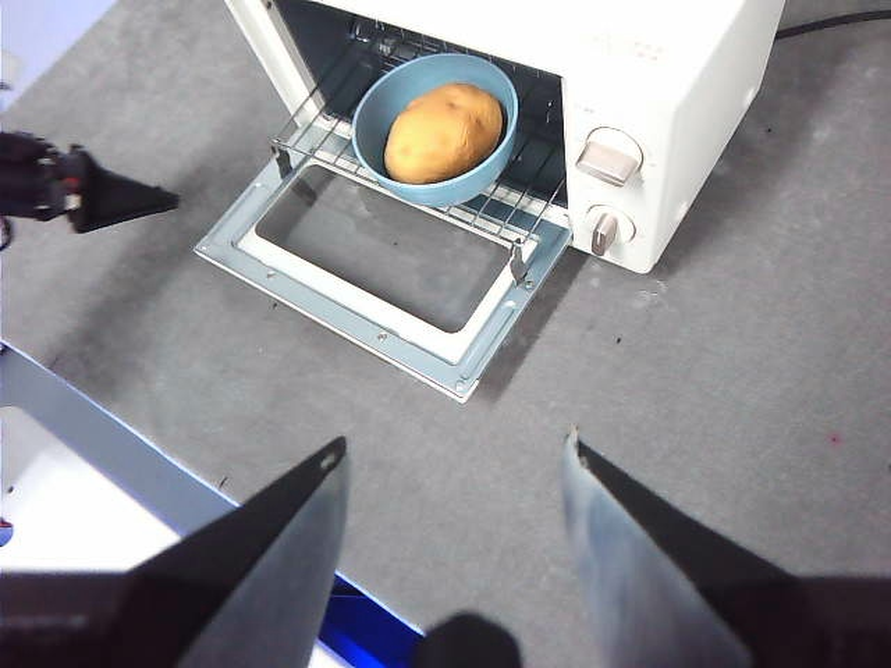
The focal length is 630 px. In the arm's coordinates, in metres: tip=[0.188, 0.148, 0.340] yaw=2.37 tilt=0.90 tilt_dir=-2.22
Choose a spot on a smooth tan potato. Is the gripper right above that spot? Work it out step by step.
Smooth tan potato: pixel (444, 132)
Where the gripper would land: (522, 617)
Offset right in the image ≈ -0.035 m
Offset up in the image ≈ 0.288 m
Image right, in the arm's axes = (cos(yaw), sin(yaw)) = (cos(2.37), sin(2.37)) = (-0.717, 0.697)
Image up, in the arm's axes = (-sin(yaw), cos(yaw)) = (-0.697, -0.717)
Move = offset right × image right + offset up × image up = -0.035 × (-0.717, 0.697) + 0.288 × (-0.697, -0.717) = (-0.176, -0.231) m
Goal = tip + move = (0.188, 0.148) + (-0.176, -0.231) = (0.012, -0.083) m
Distance to move = √((-0.176)² + (-0.231)²) = 0.290 m
Lined up (within 0.02 m)? 0.290 ≥ 0.02, so no
